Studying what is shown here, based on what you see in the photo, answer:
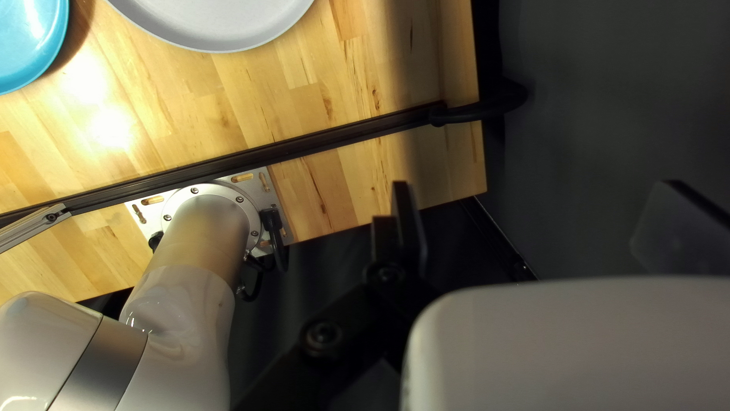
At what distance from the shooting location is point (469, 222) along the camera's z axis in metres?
0.856

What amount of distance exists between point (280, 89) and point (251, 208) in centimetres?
15.9

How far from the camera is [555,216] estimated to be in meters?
0.572

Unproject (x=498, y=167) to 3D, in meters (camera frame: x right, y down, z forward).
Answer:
(0.241, -0.064, 0.710)

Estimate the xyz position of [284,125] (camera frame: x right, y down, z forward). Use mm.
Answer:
(-95, -97, 495)

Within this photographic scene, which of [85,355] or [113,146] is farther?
[113,146]

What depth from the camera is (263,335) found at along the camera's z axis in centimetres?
73.0

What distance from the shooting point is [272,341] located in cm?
71.6

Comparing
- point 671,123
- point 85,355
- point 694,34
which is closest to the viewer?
point 85,355

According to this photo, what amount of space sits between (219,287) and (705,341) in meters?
0.374

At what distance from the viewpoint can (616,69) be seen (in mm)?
383

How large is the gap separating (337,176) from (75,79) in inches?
12.38

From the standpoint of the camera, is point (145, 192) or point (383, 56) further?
point (145, 192)

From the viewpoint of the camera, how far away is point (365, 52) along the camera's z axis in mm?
464

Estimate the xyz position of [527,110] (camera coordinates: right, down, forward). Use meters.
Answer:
(0.233, -0.131, 0.563)

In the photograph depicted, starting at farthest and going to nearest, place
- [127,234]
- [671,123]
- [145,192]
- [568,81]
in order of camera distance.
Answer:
1. [127,234]
2. [145,192]
3. [568,81]
4. [671,123]

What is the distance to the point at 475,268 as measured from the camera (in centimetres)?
76.7

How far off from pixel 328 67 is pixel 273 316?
1.598 feet

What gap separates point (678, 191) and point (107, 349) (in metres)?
0.329

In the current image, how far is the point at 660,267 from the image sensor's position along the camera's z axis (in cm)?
13.2

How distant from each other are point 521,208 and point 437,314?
0.647 m

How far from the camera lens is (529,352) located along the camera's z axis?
0.216 ft

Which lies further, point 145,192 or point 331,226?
point 331,226
